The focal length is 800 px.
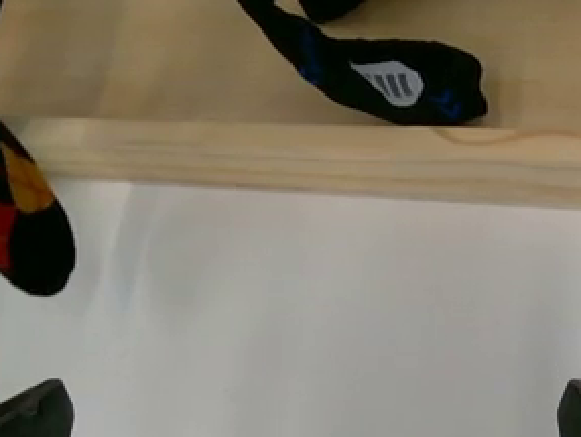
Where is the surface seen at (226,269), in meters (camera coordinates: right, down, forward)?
(-0.037, 0.030, 0.472)

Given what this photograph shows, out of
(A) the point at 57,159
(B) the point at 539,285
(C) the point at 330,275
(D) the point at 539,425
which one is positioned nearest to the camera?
(D) the point at 539,425

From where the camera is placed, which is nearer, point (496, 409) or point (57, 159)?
point (496, 409)

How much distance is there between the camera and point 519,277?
409 millimetres

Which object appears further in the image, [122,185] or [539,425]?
[122,185]

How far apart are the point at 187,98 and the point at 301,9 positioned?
94mm

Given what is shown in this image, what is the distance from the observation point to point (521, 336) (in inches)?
15.54

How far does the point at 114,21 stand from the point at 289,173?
219mm

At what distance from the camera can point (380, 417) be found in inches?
15.75

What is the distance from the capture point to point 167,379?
17.82 inches

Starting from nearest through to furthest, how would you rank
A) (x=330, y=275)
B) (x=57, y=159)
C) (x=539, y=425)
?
(x=539, y=425), (x=330, y=275), (x=57, y=159)

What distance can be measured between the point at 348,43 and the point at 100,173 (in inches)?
7.59

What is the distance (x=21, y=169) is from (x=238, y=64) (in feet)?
0.583

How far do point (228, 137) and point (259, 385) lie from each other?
0.138m

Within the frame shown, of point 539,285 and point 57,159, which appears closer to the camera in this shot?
point 539,285

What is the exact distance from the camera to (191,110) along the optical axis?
532 millimetres

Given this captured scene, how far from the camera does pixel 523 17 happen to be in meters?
0.475

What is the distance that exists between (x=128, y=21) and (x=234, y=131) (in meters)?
0.187

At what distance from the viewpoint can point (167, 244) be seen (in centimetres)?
49.5

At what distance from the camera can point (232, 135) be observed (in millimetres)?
449

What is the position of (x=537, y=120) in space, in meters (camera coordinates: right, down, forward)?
(0.137, -0.054, 0.441)

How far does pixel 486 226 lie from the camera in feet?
1.403

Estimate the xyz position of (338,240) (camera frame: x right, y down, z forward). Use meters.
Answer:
(0.028, 0.013, 0.455)
